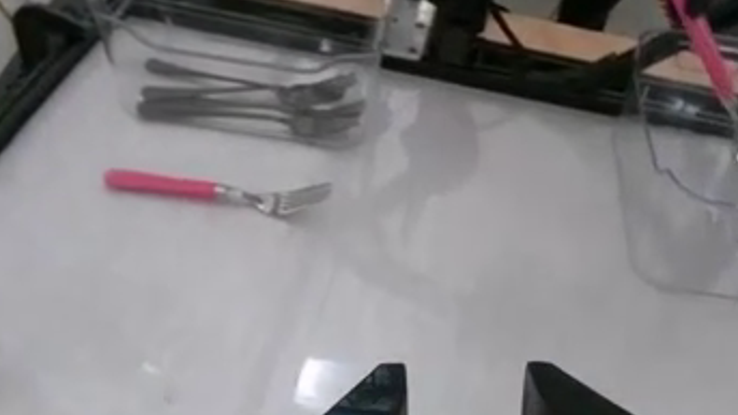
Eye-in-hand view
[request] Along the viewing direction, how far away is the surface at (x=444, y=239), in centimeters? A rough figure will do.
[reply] Roughly 59 centimeters.
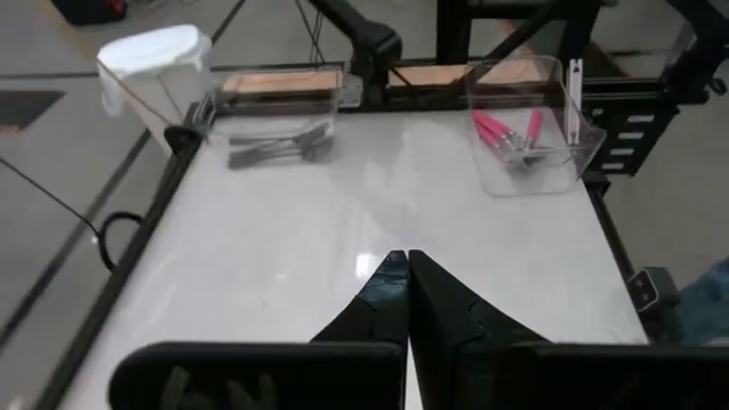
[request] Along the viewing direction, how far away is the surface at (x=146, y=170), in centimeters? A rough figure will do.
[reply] Roughly 208 centimeters.
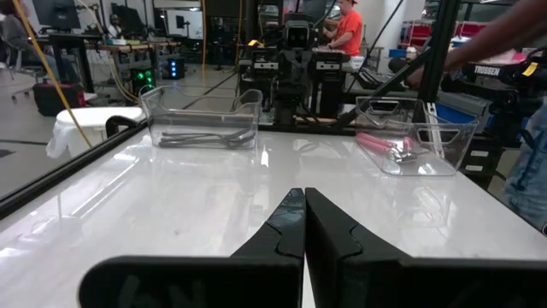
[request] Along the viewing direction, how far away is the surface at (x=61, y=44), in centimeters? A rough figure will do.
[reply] Roughly 328 centimeters.
